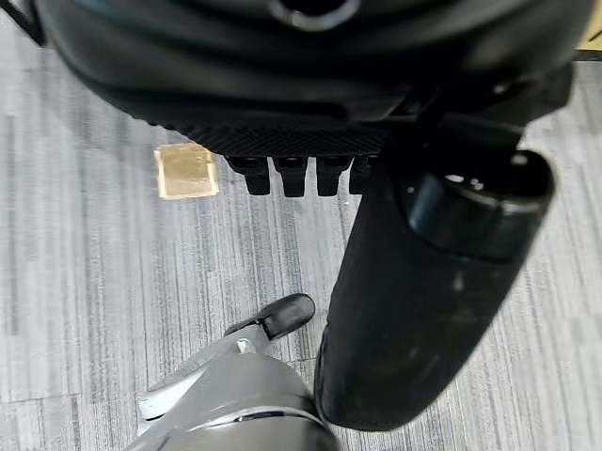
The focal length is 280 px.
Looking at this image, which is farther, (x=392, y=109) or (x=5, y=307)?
(x=5, y=307)

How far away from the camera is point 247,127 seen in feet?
0.219

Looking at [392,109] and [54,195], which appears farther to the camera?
[54,195]

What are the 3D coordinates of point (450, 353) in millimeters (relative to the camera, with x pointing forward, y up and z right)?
(65, -27, 31)

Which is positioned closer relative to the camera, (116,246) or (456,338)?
(456,338)

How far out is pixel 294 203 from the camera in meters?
0.634

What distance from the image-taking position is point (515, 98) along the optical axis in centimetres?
4.9

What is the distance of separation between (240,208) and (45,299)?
1.393 feet

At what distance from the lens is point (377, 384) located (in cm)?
7.8

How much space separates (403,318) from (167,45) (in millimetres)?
69

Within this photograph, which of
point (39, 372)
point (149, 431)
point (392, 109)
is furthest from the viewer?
point (39, 372)

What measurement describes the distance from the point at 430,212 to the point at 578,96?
101.2cm

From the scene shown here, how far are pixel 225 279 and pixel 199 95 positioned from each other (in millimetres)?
585

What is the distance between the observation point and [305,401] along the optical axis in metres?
0.142

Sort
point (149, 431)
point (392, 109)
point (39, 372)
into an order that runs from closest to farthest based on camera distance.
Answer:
point (392, 109) → point (149, 431) → point (39, 372)

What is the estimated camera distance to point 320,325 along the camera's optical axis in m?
0.609

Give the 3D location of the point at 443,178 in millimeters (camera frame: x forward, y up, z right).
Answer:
(51, 10, 23)

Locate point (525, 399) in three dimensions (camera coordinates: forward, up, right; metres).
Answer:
(0.626, -0.363, 0.463)

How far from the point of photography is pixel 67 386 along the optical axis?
55.2 centimetres

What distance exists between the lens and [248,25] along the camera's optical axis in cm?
4.3

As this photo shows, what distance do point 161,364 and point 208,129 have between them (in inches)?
25.40

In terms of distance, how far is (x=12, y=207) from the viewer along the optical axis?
1.890 ft

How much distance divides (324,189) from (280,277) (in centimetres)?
48.4
